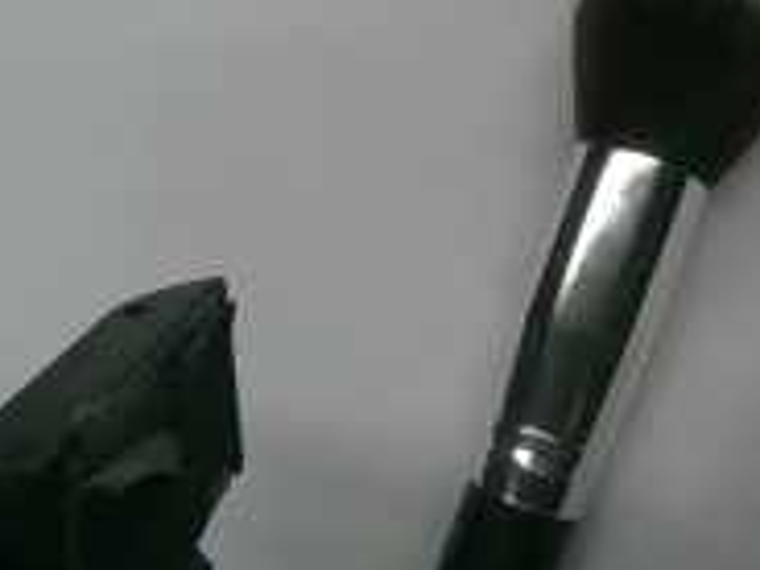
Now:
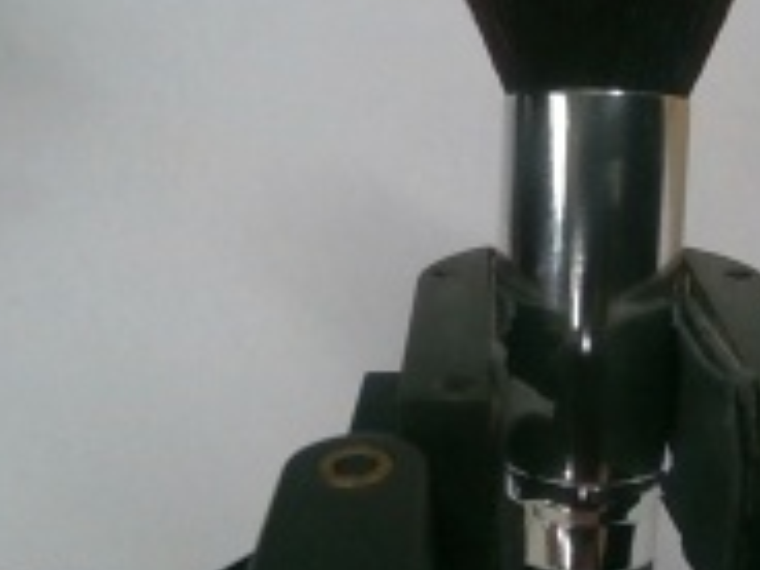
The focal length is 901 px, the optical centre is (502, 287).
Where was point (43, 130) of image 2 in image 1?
out of view
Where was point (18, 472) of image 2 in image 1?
out of view
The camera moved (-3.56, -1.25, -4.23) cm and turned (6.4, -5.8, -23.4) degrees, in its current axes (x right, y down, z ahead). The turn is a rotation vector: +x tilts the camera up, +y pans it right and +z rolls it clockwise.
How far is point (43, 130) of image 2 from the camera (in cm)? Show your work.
In image 1: out of view, so can't triangulate
Estimated depth ≈ 26.3 cm
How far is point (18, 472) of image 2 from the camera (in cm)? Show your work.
In image 1: out of view, so can't triangulate
Estimated depth ≈ 22.5 cm
